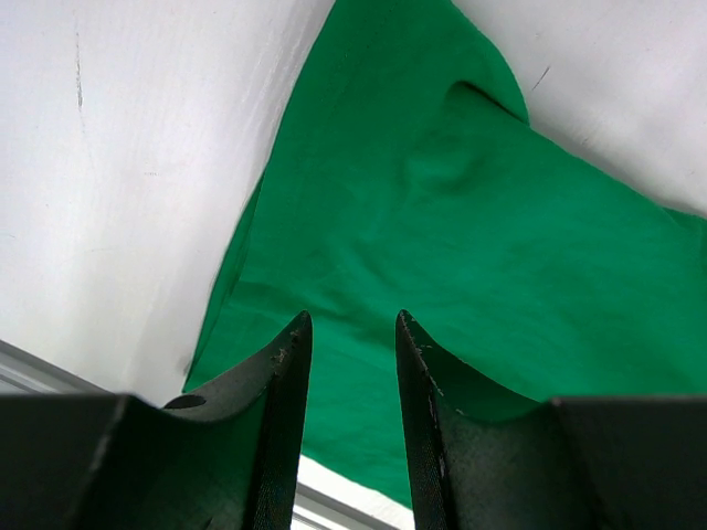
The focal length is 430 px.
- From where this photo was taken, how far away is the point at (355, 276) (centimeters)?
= 23.6
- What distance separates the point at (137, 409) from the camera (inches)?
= 1.5
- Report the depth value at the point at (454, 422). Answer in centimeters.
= 6.2
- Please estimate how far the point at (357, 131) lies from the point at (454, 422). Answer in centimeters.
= 15.9
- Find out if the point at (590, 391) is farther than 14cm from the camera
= yes
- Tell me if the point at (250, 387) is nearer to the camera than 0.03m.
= no
